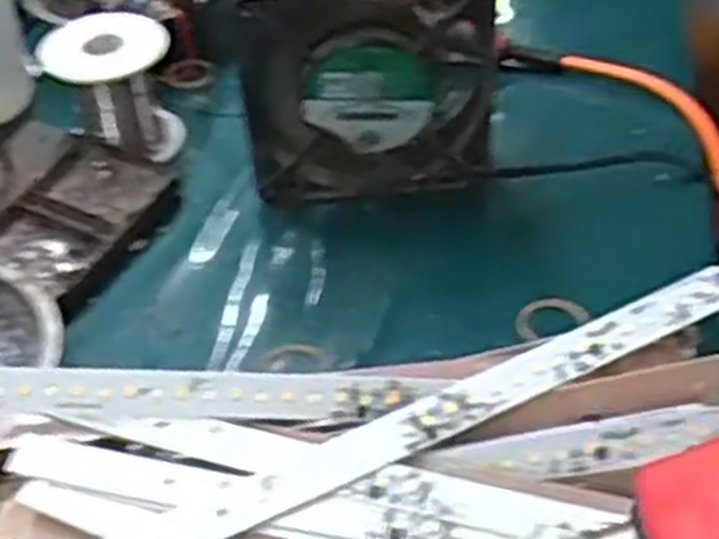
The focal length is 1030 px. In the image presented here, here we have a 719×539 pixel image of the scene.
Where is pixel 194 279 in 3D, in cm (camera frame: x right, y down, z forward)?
(-8.2, 0.5, 50.1)

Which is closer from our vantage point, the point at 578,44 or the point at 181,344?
the point at 181,344

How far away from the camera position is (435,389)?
15.66 inches

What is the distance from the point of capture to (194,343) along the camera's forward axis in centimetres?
47.2

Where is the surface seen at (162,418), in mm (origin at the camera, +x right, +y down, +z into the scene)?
(-75, 57, 385)

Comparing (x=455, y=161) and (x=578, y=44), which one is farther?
(x=578, y=44)

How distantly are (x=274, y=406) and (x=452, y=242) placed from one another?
0.518 ft

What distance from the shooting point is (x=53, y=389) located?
0.378 metres

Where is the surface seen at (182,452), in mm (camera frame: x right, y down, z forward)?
(-67, 69, 379)

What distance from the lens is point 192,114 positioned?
0.611 m

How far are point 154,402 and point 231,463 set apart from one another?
0.038m

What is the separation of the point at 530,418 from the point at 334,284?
0.141m

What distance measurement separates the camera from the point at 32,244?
512mm

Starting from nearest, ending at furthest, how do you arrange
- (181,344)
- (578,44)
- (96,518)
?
(96,518) < (181,344) < (578,44)

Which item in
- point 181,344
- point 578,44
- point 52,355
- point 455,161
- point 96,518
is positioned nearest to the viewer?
point 96,518

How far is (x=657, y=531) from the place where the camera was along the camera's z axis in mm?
213

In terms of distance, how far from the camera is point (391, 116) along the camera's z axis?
50.4 centimetres

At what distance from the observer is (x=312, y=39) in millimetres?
479

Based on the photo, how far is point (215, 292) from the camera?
1.618ft

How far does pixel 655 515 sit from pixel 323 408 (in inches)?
7.60

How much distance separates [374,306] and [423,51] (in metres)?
0.123

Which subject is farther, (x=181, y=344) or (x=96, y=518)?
(x=181, y=344)

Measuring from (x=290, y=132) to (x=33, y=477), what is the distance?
0.235 metres
